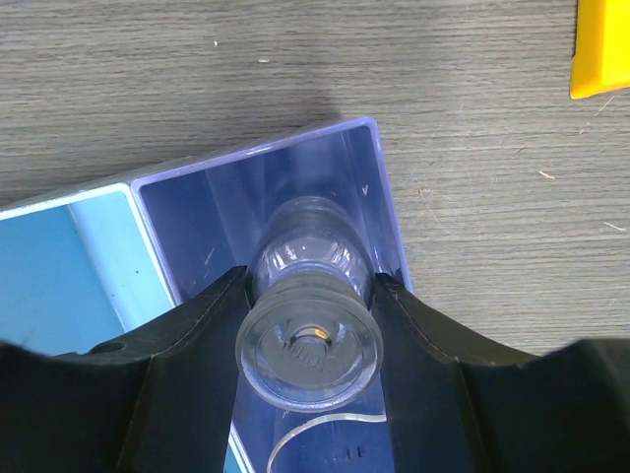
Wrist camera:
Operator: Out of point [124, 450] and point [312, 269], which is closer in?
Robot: Point [124, 450].
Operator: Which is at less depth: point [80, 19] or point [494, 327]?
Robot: Point [80, 19].
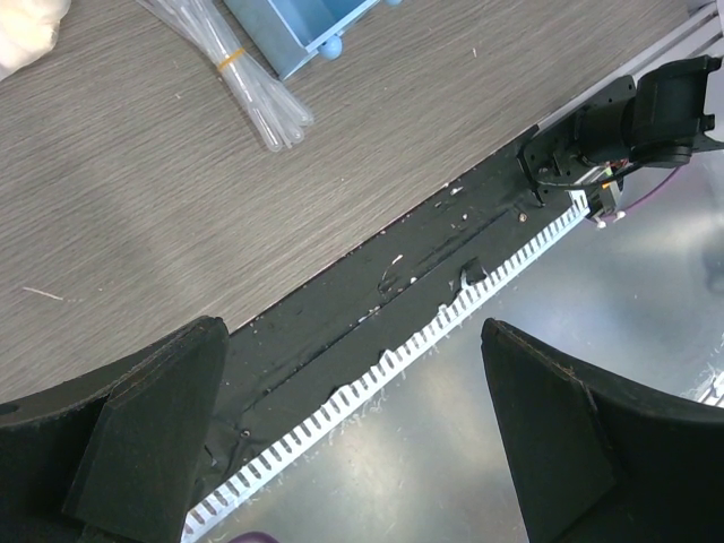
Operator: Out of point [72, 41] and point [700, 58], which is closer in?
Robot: Point [72, 41].
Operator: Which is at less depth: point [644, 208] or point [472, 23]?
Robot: Point [472, 23].
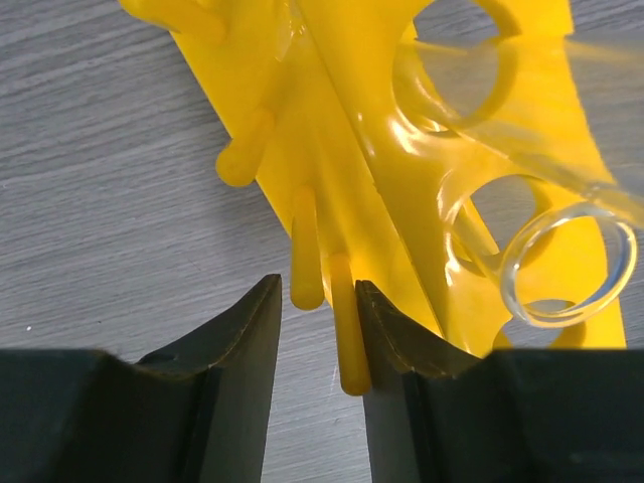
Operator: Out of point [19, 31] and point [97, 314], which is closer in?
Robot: Point [19, 31].
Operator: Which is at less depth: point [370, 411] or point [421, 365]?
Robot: Point [421, 365].
